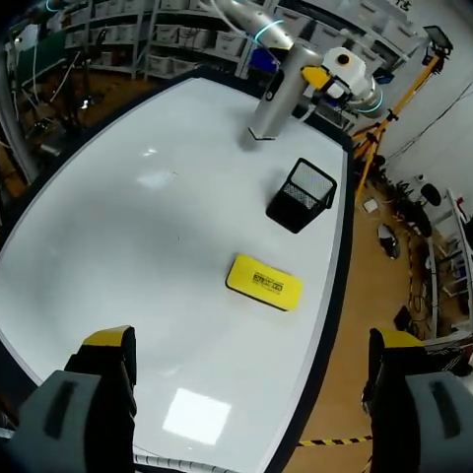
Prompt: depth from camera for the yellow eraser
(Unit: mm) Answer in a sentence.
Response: The distance from the camera to the yellow eraser comes out to 289mm.

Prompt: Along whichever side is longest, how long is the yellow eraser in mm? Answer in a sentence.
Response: The overall length of the yellow eraser works out to 108mm.

